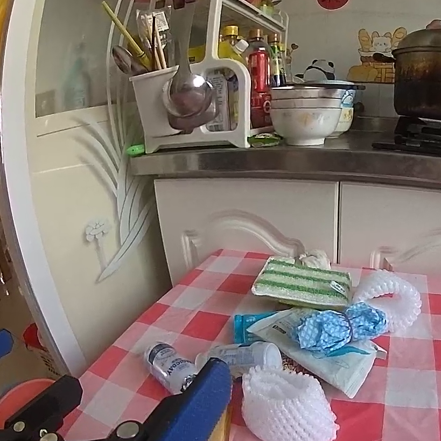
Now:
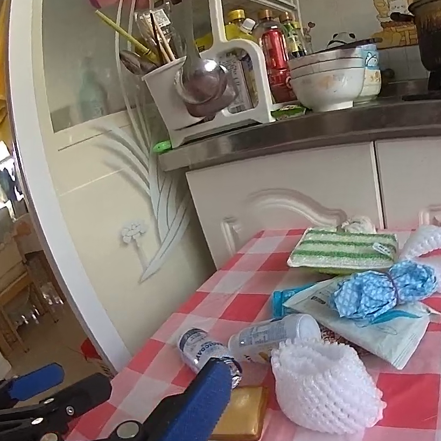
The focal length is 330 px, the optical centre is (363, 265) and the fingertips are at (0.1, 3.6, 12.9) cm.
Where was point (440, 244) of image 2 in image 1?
[391, 290]
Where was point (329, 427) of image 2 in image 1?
out of view
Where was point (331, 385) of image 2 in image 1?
[298, 410]
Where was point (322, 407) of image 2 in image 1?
[288, 427]
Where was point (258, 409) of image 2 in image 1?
[225, 424]
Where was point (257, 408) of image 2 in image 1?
[223, 423]
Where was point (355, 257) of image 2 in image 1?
[313, 292]
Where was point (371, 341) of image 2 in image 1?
[327, 372]
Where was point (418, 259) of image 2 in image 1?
[370, 302]
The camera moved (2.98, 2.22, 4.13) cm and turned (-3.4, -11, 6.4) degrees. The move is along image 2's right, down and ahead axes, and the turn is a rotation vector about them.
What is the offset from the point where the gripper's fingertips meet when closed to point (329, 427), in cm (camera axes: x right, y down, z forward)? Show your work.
In image 1: out of view, so can't triangulate
Depth ≈ 22.5 cm
Right of the camera ≈ -2.6 cm
Down from the camera ≈ 12.2 cm
Offset = (right, down, depth) - fingertips = (-2.6, 12.2, 22.5) - (0.1, 3.6, 12.9) = (-2.7, 8.6, 9.6) cm
Between the fingers? no
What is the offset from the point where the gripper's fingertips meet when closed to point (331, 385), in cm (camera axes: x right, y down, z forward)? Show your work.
In image 1: (298, 410)
Lens distortion: too large to triangulate
Depth ≈ 21.5 cm
Right of the camera ≈ -2.2 cm
Down from the camera ≈ 8.2 cm
Offset = (right, down, depth) - fingertips = (-2.2, 8.2, 21.5) - (0.1, 3.6, 12.9) = (-2.3, 4.6, 8.6) cm
Between the fingers? no
